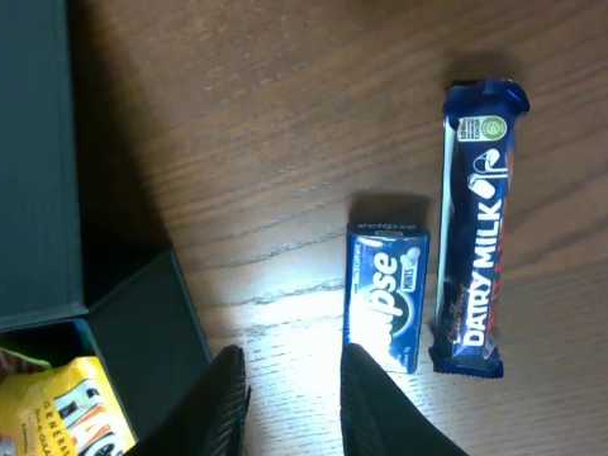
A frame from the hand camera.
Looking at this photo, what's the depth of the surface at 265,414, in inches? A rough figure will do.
10 inches
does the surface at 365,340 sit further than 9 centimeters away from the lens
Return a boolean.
true
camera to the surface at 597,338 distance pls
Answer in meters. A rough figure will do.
0.22 meters
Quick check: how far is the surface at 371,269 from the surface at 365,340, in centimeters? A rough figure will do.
4 centimeters
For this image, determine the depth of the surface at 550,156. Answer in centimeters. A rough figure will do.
20 centimeters
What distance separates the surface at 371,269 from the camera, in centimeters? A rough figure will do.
20 centimeters
